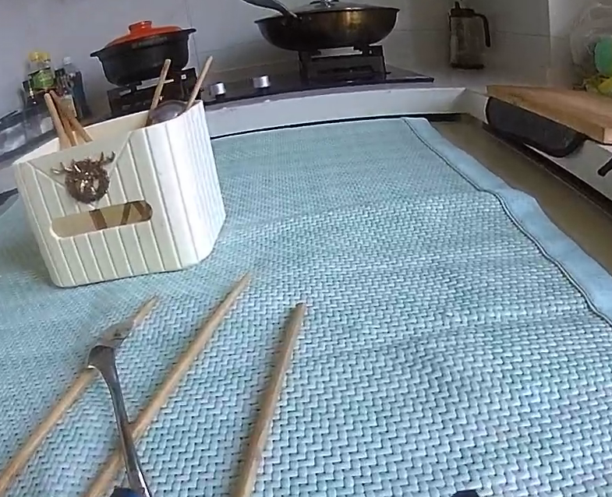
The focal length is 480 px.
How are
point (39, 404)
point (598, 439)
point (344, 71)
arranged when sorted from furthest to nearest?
point (344, 71) → point (39, 404) → point (598, 439)

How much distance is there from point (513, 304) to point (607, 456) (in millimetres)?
126

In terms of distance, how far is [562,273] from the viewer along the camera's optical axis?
31.6 cm

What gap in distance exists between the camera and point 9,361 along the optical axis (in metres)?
0.297

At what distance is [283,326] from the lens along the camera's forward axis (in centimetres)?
29.3

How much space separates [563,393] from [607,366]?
39 millimetres

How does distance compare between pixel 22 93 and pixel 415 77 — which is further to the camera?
pixel 22 93

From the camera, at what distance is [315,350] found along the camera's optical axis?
26.9 cm

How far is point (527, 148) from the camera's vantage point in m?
0.578

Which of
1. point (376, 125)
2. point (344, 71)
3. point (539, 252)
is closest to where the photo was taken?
point (539, 252)

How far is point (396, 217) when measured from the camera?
0.414 metres

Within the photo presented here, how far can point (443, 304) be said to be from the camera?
296mm

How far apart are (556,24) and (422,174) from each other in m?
0.590

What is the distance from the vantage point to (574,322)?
0.262 metres

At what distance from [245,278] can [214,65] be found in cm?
111.4

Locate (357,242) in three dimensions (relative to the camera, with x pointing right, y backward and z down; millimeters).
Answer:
(41, -388, -5)

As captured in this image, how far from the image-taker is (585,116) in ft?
1.481

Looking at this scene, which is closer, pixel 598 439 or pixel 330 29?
pixel 598 439

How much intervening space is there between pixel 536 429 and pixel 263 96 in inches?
31.03

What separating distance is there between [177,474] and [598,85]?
2.989ft

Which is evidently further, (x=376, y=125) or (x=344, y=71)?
(x=344, y=71)

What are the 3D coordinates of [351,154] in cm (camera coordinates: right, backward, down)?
(6.0, -62.4, -12.5)

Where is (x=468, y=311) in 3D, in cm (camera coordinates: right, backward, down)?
(10.1, -28.5, 3.6)
